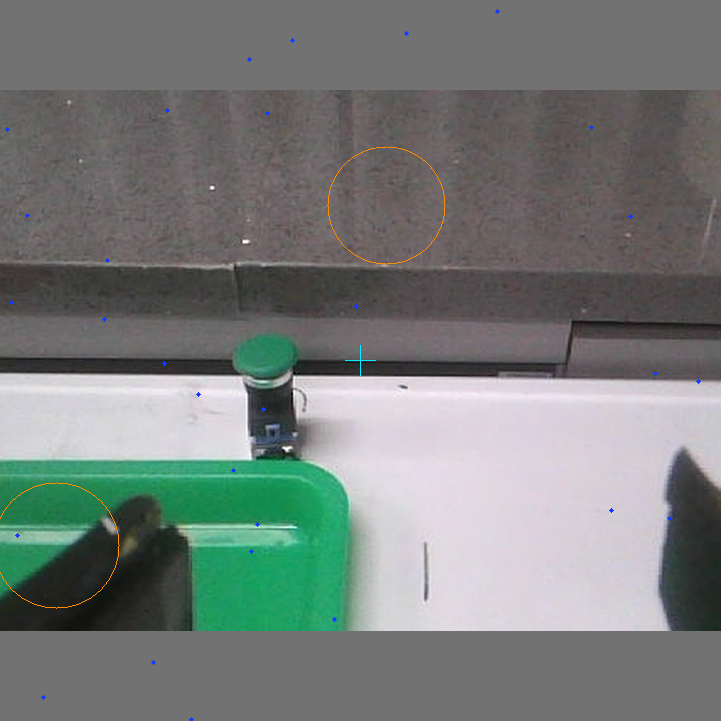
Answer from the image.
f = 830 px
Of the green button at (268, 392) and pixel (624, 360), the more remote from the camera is pixel (624, 360).
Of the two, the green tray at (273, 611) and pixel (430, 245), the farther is pixel (430, 245).
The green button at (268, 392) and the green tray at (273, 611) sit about 4.9 in from each other.
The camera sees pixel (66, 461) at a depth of 19.2 in.
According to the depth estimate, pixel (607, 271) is 20.8 in from the camera.
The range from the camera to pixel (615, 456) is 20.6 in.
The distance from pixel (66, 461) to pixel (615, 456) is 13.0 in.
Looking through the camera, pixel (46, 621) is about 3.3 in away.
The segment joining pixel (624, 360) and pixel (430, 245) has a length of 6.4 in.
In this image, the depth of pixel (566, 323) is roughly 22.1 in.
